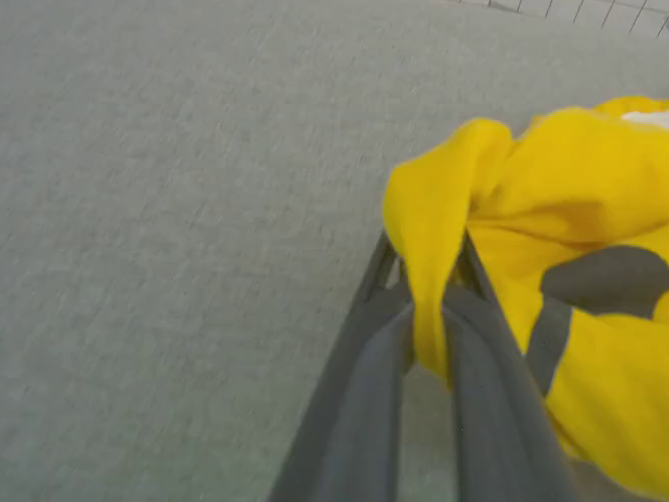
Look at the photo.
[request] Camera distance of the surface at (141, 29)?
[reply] The surface at (141, 29) lies at roughly 26.0cm from the camera.
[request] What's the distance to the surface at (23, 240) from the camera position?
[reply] The surface at (23, 240) appears at a camera distance of 19.1cm.
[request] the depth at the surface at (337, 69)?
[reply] The surface at (337, 69) sits 24.2cm from the camera.
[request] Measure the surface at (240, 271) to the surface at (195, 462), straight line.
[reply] Straight-line distance, the surface at (240, 271) to the surface at (195, 462): 6.0cm.
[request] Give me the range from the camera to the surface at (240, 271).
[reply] The camera sees the surface at (240, 271) at a depth of 18.1cm.
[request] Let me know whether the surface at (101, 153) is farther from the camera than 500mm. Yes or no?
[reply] No.
